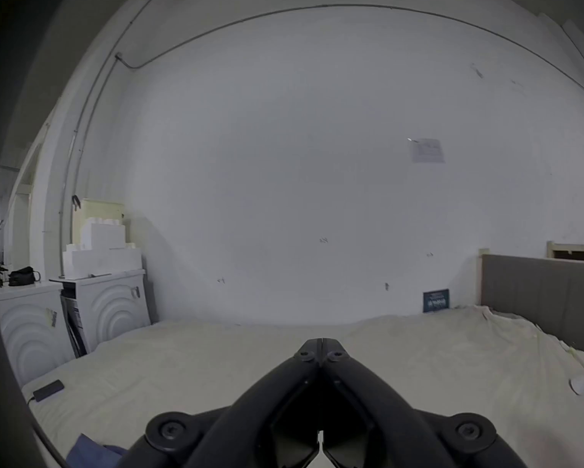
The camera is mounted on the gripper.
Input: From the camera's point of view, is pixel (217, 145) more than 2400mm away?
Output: no
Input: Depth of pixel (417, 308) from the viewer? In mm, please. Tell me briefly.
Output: In camera coordinates, pixel (417, 308) has a depth of 1048mm.
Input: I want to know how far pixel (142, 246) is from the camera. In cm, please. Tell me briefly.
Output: Along the camera's viewing axis, pixel (142, 246) is 144.0cm out.
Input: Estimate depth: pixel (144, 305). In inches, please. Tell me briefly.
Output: In camera coordinates, pixel (144, 305) has a depth of 48.5in.
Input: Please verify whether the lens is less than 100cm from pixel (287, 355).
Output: yes
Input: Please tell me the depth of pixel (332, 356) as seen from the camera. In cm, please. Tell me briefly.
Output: The camera sees pixel (332, 356) at a depth of 8.4cm.
